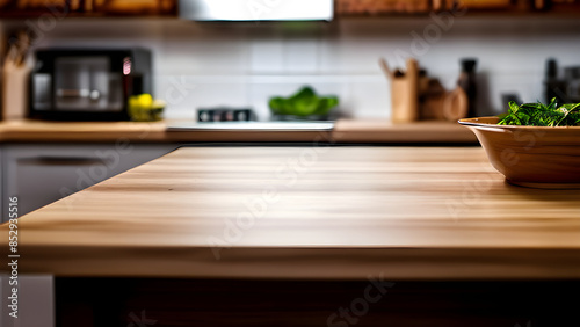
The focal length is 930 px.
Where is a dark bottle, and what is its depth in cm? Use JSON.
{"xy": [469, 84], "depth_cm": 374.5}
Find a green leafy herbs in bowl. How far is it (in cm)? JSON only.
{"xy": [303, 103], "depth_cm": 376.5}
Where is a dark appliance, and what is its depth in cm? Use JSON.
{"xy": [88, 82], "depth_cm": 362.0}
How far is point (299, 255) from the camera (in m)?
1.84
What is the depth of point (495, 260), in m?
1.83
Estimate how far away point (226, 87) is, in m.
3.96
